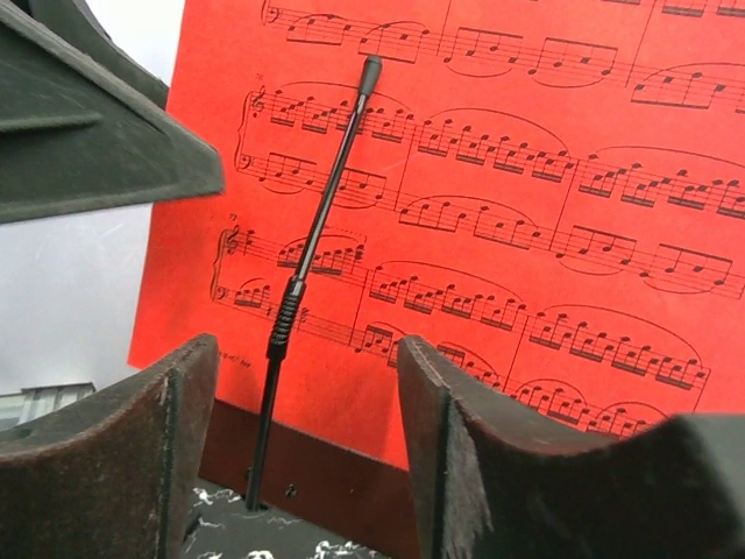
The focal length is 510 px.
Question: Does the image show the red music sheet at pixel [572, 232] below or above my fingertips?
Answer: Above

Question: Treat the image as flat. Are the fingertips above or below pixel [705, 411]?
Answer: Above

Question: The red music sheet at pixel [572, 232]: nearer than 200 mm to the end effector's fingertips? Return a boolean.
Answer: True

